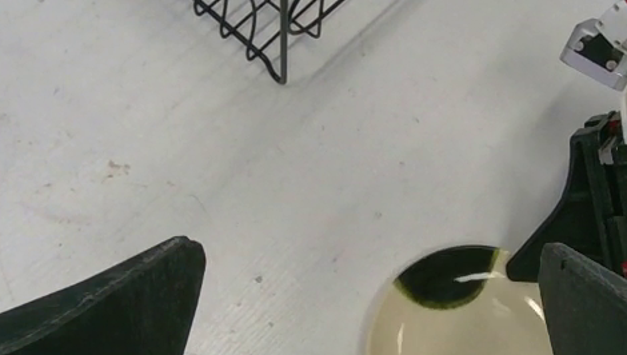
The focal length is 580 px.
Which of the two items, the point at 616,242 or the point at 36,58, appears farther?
the point at 36,58

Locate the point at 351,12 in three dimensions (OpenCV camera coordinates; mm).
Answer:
(32, -132, 466)

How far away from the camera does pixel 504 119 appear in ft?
1.44

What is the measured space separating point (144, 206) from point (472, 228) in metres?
0.23

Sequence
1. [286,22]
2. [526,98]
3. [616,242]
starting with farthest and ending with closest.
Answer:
[526,98] > [286,22] > [616,242]

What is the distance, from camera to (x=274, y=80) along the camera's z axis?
1.465ft

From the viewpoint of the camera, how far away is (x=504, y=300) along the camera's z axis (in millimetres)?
390

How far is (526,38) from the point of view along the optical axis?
46.1 cm

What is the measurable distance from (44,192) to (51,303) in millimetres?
343

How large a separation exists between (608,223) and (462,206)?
12.0cm

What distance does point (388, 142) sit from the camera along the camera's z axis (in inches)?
16.97

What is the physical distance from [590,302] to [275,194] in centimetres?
32.3

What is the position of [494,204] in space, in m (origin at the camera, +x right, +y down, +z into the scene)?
(0.135, 0.020, 0.416)

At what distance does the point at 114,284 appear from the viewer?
0.366 feet

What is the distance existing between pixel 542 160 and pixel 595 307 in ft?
1.15

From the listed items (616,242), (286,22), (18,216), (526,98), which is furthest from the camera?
(526,98)

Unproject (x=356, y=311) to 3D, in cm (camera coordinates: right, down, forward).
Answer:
(3.1, 9.1, 39.2)

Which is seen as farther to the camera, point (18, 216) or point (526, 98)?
point (526, 98)

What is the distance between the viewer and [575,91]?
0.45m

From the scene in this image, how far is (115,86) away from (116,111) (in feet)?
0.07

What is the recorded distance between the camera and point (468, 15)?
0.47m

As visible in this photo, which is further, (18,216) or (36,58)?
(36,58)

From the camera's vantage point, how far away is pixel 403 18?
1.527ft
